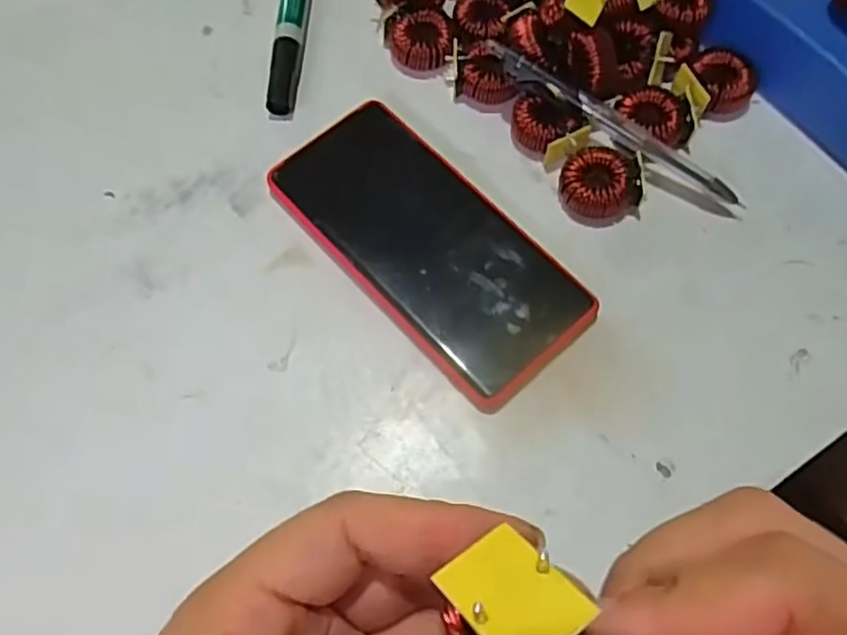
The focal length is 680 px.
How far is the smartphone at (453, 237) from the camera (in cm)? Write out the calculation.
Opposite edges: (323, 131), (548, 362)
True size across the line of sight ≈ 15.9 cm
Size in the image = √((548 − 323)² + (362 − 131)²) = 322 px
Distance from the camera = focal length × true size ÷ size in the image = 680 × 15.9 ÷ 322 = 33.6 cm
